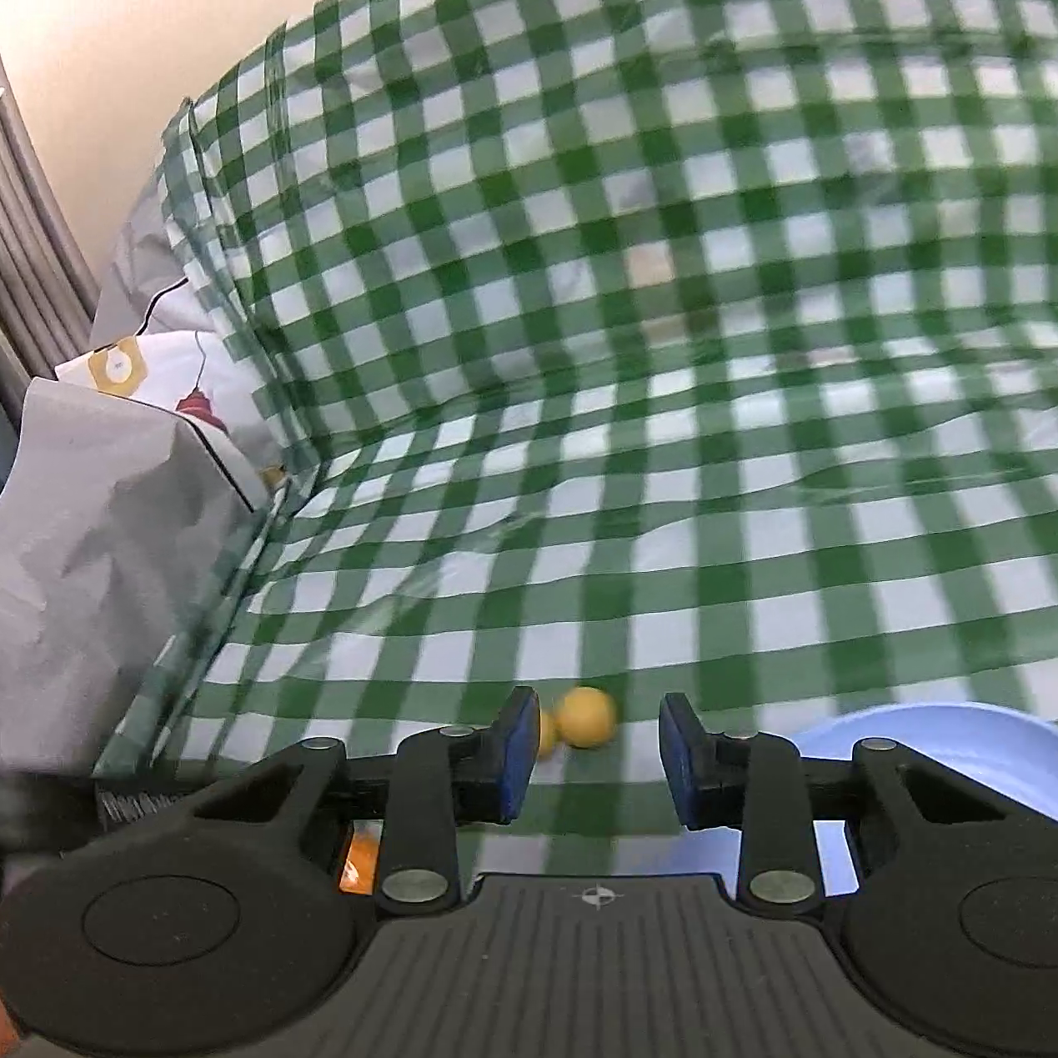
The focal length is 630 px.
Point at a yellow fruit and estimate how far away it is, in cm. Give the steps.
Location: (584, 716)
Endpoints: (554, 717), (616, 717)
Size in the image = 616 − 554 = 62 px
True size ≈ 2.8 cm
Depth = focal length × true size ÷ size in the image = 630 × 2.8 ÷ 62 = 28.5 cm
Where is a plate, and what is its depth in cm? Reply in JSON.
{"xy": [1024, 758], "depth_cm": 18.8}
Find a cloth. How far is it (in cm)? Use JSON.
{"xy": [788, 363], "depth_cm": 42.9}
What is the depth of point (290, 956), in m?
0.041
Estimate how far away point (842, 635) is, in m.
0.270
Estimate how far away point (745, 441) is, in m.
0.387
